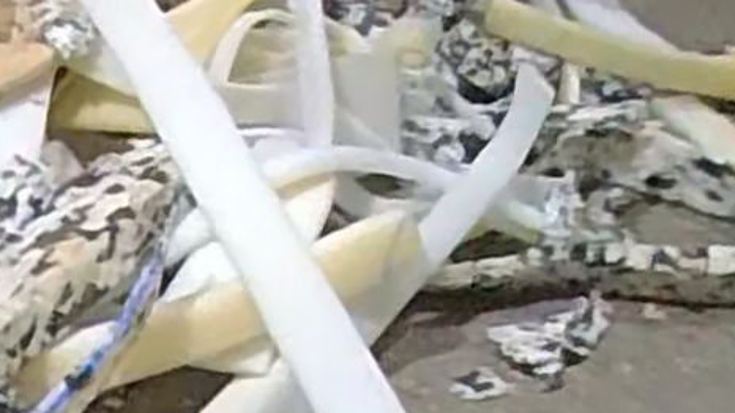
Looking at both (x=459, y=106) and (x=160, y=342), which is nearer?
(x=160, y=342)

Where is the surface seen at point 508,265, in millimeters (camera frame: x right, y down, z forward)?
(90, 38, 742)

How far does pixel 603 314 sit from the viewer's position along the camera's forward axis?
739mm

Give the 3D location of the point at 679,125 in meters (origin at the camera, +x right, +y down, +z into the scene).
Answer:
(0.251, -0.065, 0.949)

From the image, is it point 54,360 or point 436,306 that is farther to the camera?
point 436,306

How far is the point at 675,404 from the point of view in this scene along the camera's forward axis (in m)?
0.678

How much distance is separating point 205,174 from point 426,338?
18.4 cm

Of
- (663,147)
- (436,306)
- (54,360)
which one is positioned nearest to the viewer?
(54,360)

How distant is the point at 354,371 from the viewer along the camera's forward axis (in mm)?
640

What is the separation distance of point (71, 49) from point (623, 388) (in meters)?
0.429

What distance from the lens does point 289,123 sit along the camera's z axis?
0.798 meters

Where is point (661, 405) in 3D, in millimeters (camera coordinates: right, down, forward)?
(171, 116, 680)

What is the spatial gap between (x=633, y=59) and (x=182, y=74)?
39.5 centimetres

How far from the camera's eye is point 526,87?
0.959 metres

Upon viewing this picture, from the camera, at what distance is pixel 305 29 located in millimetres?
848

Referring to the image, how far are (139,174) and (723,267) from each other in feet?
1.217

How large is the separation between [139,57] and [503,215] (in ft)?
0.892

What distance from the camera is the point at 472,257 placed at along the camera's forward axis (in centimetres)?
74.1

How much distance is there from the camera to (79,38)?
798 millimetres

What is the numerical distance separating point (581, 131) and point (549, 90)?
0.110 m

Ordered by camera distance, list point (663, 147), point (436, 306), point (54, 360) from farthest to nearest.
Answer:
point (663, 147), point (436, 306), point (54, 360)

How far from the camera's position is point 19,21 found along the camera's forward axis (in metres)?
0.791

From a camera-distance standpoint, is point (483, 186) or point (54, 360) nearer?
point (54, 360)
